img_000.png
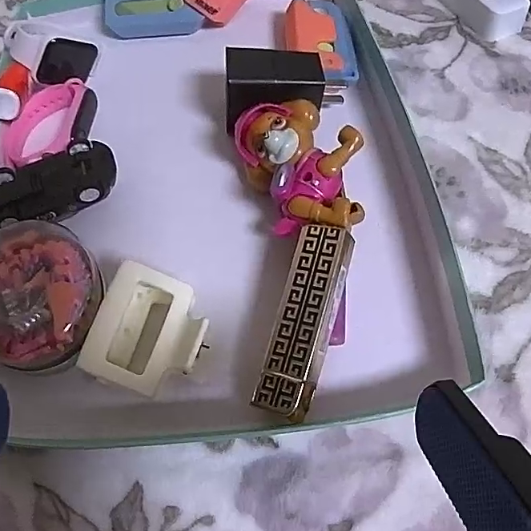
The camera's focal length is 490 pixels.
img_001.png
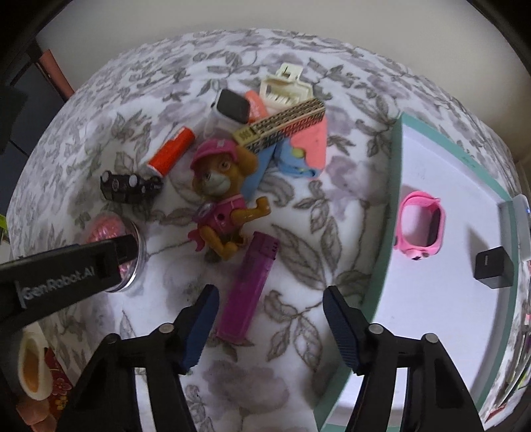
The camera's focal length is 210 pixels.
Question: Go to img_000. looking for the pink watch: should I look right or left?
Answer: left

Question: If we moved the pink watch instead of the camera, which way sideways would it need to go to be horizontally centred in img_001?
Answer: left

